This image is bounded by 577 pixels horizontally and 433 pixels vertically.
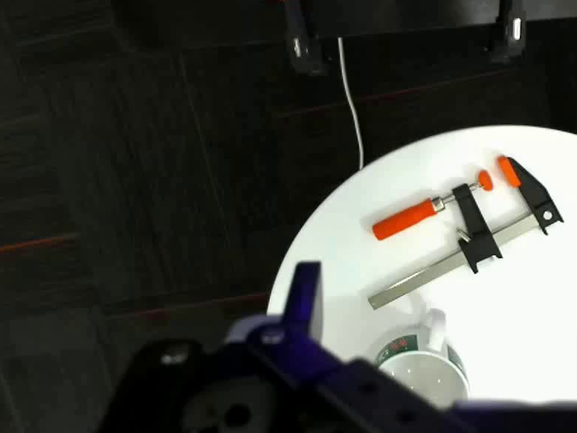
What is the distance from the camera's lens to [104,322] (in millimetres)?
1653

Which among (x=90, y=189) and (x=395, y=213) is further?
(x=90, y=189)

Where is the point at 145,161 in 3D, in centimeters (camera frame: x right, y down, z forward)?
(-36.7, -14.4, 149.1)

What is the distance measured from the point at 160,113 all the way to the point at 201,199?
23.8 cm

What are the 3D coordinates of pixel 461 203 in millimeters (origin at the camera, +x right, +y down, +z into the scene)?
(201, -15, 614)

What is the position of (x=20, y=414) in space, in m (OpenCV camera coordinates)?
(-0.815, 0.612, 1.812)

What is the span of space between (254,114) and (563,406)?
1.343 meters

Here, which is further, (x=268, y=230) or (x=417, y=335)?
(x=268, y=230)

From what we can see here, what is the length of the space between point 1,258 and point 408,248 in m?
1.387

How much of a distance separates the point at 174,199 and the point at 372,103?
58.4 cm

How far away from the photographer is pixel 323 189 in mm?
1407

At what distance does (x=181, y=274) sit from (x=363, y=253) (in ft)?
3.196

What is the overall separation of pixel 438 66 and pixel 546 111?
28.0 cm

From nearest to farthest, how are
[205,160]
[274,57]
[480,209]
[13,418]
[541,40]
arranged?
[480,209]
[541,40]
[274,57]
[205,160]
[13,418]

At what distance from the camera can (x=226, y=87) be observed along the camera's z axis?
54.86 inches

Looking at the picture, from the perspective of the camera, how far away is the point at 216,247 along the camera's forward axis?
1516 mm

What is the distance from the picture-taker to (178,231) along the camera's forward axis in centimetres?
152.7

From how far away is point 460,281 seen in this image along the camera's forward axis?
2.167ft

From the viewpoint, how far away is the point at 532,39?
1203 millimetres

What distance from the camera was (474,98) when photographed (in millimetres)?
1264

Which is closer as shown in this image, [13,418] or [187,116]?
[187,116]

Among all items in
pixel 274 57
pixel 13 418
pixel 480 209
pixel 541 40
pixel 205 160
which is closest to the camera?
pixel 480 209

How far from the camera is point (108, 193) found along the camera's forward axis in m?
1.541
